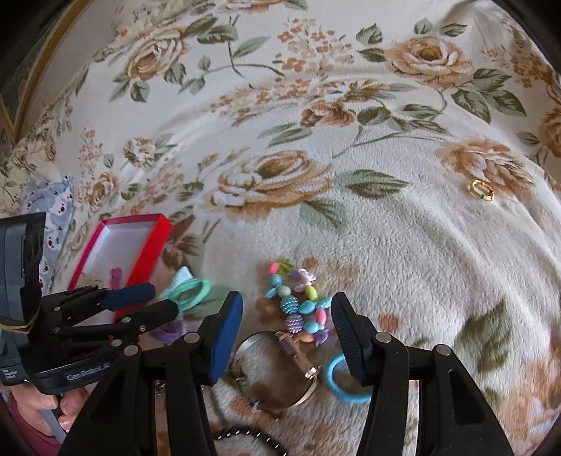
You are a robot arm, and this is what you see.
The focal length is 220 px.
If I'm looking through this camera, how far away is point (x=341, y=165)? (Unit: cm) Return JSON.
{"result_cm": 21.4}
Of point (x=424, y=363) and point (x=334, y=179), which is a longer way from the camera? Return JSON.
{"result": "point (x=334, y=179)"}
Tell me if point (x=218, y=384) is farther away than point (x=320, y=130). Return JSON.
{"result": false}
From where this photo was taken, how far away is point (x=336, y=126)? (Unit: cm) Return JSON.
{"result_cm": 26.4}
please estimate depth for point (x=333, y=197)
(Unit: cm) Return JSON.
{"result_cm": 19.1}
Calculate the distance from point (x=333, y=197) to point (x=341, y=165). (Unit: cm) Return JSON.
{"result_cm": 5.0}
